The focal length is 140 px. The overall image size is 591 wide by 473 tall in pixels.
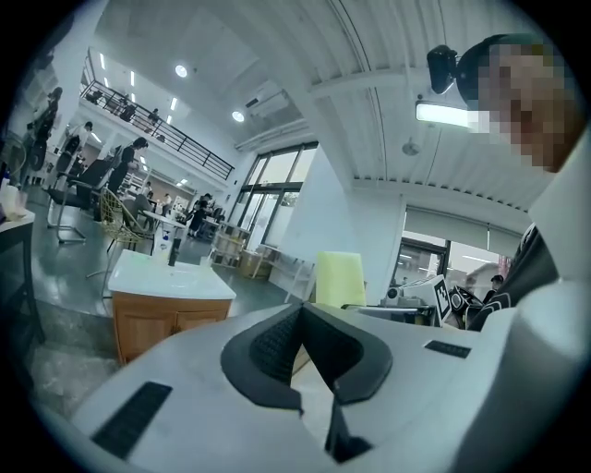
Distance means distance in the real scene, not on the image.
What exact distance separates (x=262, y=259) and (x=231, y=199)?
3.75 m

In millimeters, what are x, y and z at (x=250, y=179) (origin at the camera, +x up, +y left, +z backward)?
(2359, 1984, -5468)

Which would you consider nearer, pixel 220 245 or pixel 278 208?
pixel 220 245

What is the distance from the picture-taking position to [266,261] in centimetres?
296.3

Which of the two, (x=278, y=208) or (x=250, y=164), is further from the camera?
(x=250, y=164)

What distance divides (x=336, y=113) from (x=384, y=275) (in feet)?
8.24

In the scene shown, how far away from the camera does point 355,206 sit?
8.706ft

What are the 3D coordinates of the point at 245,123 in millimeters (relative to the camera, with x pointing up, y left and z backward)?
(4463, 2092, -4457)

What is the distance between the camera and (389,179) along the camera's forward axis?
226.2 centimetres

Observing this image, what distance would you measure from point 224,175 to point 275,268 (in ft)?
16.97

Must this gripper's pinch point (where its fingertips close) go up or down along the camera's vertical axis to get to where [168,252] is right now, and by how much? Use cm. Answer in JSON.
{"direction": "down", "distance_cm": 4.5}

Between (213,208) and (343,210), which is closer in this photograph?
(343,210)

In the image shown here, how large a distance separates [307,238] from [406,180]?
7.467 ft

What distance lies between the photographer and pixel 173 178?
4.17m

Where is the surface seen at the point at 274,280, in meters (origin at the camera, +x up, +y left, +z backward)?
(-0.976, 0.508, -2.948)

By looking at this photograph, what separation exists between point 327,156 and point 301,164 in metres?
2.43

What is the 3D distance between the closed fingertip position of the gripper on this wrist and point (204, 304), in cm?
72.7

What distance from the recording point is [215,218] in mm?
4601

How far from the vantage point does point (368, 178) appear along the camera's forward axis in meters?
2.51

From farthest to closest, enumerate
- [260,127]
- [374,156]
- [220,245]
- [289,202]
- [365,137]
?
[260,127] → [289,202] → [220,245] → [374,156] → [365,137]

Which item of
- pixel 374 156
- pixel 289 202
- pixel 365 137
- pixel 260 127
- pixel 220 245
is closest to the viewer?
pixel 365 137

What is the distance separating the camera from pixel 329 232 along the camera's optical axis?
279.2cm

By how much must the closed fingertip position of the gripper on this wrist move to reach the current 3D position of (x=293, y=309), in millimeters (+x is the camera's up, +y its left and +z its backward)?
(0, 11, 17)

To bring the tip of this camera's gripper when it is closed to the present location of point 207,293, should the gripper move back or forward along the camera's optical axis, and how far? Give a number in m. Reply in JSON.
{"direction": "forward", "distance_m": 0.481}

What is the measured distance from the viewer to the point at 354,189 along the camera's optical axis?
9.054ft

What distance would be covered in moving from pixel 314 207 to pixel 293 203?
980 millimetres

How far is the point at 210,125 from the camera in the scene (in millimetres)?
4250
